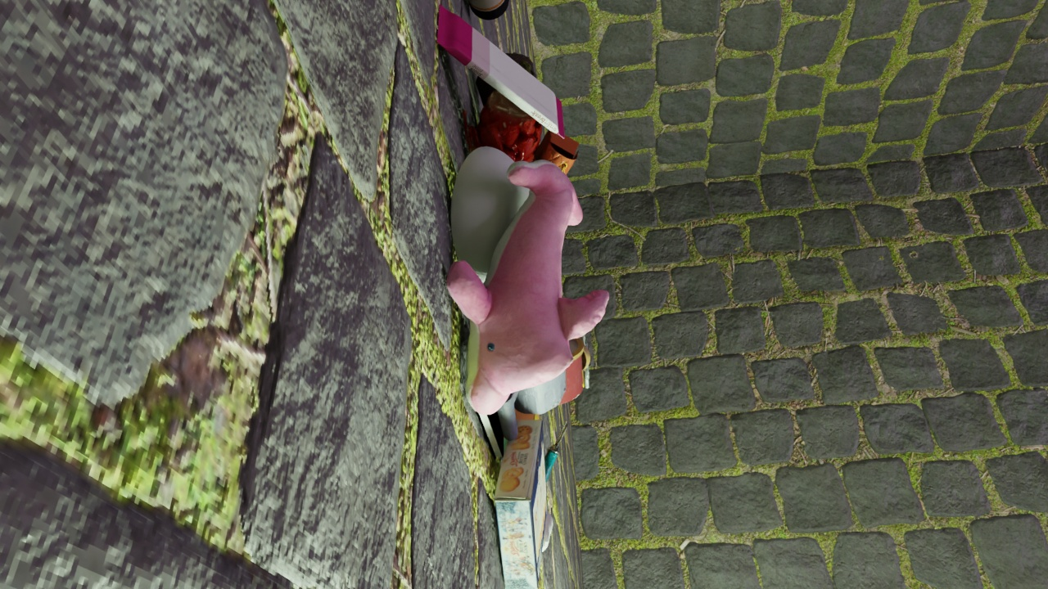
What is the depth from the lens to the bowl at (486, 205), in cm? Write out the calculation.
Edge pixels: (510, 157), (456, 258)
Real span across the line of sight: about 12.4 cm
Span in the image = sqrt((510 - 456)^2 + (258 - 157)^2) = 115 px
Focal length: about 750 px
Distance from the camera = focal length * real span / span in the image = 750 * 12.4 / 115 = 80.9 cm
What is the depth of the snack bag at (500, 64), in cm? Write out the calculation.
Edge pixels: (438, 22), (563, 121)
Real span across the line of sight: about 18.3 cm
Span in the image = sqrt((563 - 438)^2 + (121 - 22)^2) = 159 px
Distance from the camera = focal length * real span / span in the image = 750 * 18.3 / 159 = 86.3 cm
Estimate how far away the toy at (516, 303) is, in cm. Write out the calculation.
Edge pixels: (510, 167), (552, 379)
Real span across the line of sight: about 21.7 cm
Span in the image = sqrt((552 - 510)^2 + (379 - 167)^2) = 216 px
Distance from the camera = focal length * real span / span in the image = 750 * 21.7 / 216 = 75.3 cm
